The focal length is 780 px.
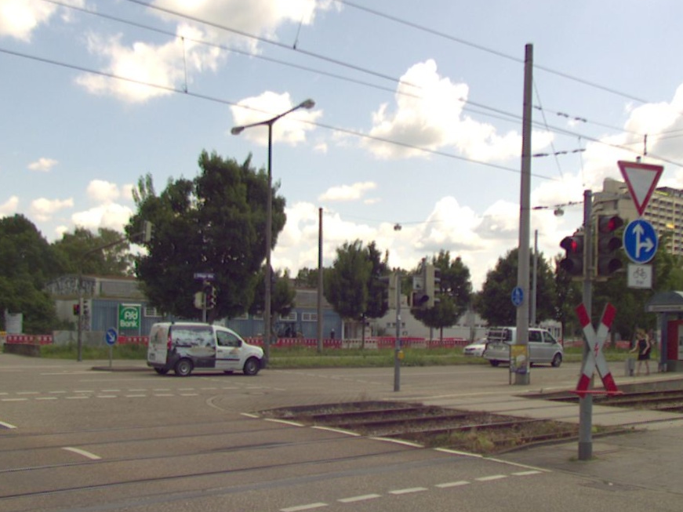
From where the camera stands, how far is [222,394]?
18.8 m

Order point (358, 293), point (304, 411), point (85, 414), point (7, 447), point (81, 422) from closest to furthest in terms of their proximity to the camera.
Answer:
point (7, 447), point (81, 422), point (85, 414), point (304, 411), point (358, 293)

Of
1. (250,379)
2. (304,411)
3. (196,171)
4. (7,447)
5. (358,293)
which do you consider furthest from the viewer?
(358,293)

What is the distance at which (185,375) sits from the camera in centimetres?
2522

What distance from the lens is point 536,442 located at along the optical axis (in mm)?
11210

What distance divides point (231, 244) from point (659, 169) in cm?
3473

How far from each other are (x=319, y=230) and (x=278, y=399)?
36774 millimetres

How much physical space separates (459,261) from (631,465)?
209 feet

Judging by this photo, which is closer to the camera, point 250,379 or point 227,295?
point 250,379

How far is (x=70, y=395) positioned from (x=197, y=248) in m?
28.2

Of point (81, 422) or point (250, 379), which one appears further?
point (250, 379)

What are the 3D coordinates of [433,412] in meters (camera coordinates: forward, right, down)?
(16.88, 2.00, 3.32)

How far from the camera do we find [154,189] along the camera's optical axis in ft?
155

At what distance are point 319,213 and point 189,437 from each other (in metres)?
43.0

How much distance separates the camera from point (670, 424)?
13.6m

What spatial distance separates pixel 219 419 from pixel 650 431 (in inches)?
278

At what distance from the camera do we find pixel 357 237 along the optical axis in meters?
55.1

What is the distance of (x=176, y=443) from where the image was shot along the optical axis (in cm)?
1051

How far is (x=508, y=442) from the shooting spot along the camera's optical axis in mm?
11072

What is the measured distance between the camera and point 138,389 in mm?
19392

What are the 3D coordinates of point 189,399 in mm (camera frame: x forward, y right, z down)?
(16818, -3330, 3051)

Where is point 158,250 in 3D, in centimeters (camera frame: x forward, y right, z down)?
(4513, -1056, -27)

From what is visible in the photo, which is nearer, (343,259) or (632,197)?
(632,197)
